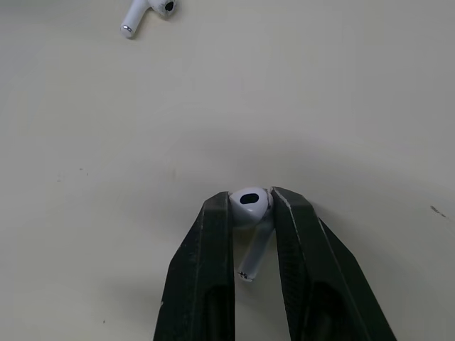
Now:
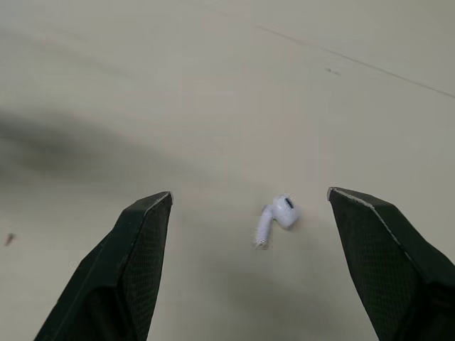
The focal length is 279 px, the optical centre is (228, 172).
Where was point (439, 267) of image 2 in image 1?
on the gripper
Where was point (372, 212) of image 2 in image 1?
on the gripper
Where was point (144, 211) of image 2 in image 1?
on the gripper
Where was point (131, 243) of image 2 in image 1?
on the gripper
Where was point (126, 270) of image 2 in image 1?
on the gripper
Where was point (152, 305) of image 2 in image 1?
on the gripper
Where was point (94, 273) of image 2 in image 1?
on the gripper
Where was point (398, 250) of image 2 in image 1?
on the gripper
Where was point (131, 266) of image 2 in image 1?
on the gripper
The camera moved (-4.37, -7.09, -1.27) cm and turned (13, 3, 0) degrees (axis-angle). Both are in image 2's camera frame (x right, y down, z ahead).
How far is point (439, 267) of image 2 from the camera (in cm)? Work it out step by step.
Same point in image 1: it moves with the camera, so can't triangulate
Depth by eye ≈ 5.8 cm
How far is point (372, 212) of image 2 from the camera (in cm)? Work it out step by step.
Same point in image 1: it moves with the camera, so can't triangulate
Depth by eye ≈ 7.3 cm
